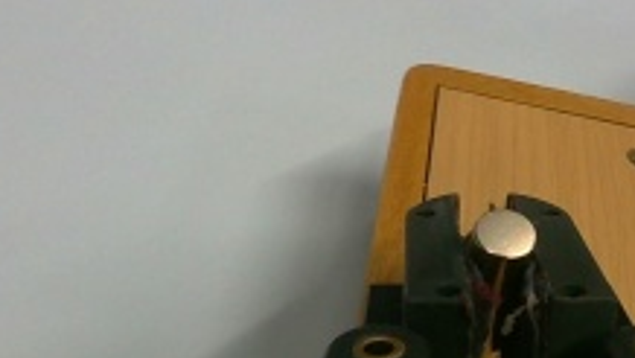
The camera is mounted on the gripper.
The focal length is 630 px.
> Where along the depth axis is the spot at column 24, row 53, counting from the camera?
~0.200 meters
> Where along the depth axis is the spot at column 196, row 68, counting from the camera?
~0.209 meters
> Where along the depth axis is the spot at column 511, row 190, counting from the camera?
~0.125 meters
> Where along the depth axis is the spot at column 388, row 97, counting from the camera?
~0.215 meters
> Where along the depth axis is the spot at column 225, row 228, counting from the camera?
~0.168 meters
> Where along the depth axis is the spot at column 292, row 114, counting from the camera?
~0.202 meters
